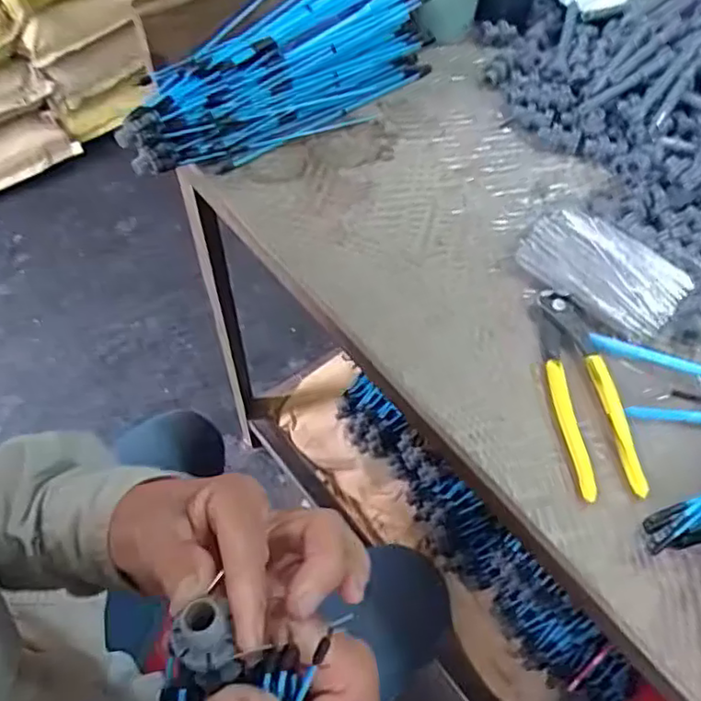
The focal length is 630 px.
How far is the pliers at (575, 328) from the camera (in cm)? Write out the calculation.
Edges: (569, 296), (635, 496)
True size across the line of sight ~ 15.6 cm
Size in the image = sqrt((635 - 569)**2 + (496 - 296)**2) = 211 px
Distance = focal length * true size / size in the image = 630 * 15.6 / 211 = 46.6 cm
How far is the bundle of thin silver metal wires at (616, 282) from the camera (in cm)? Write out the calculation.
Edges: (531, 226), (673, 316)
True size across the line of sight ~ 14.0 cm
Size in the image = sqrt((673 - 531)**2 + (316 - 226)**2) = 168 px
Distance = focal length * true size / size in the image = 630 * 14.0 / 168 = 52.5 cm
